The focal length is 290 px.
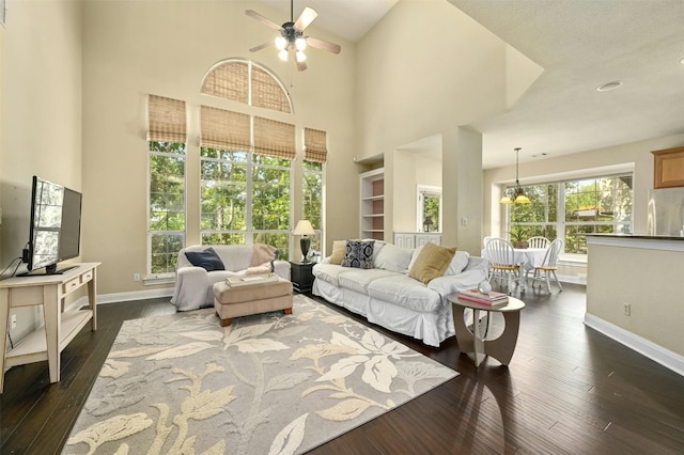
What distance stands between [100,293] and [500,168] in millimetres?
8590

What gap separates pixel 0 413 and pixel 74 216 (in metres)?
1.96

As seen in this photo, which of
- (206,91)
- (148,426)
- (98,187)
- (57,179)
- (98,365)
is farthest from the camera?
(206,91)

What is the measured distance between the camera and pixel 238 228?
211 inches

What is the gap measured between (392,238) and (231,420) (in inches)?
170

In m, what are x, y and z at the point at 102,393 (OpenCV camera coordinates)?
(-1.65, 1.14, 1.96)

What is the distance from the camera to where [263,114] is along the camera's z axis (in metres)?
5.52

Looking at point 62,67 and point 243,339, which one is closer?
point 243,339

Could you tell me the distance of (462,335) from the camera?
2580 millimetres

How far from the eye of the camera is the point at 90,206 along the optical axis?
4207 millimetres

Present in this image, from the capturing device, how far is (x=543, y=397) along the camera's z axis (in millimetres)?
1944

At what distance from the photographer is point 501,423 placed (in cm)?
169

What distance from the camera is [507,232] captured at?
7418mm

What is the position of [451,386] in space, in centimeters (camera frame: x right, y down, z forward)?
(80, 116, 208)

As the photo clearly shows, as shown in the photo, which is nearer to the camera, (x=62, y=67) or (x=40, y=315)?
(x=40, y=315)

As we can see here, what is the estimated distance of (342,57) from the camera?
21.6ft

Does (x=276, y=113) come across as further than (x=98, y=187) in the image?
Yes

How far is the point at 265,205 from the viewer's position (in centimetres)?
562

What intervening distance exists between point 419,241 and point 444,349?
8.87 ft

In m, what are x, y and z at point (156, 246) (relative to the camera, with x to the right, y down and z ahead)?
(-3.06, 0.31, 4.70)

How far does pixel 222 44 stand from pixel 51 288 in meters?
4.86

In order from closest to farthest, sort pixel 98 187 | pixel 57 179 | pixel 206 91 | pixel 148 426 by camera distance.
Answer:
pixel 148 426
pixel 57 179
pixel 98 187
pixel 206 91

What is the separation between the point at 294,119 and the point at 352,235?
9.25ft
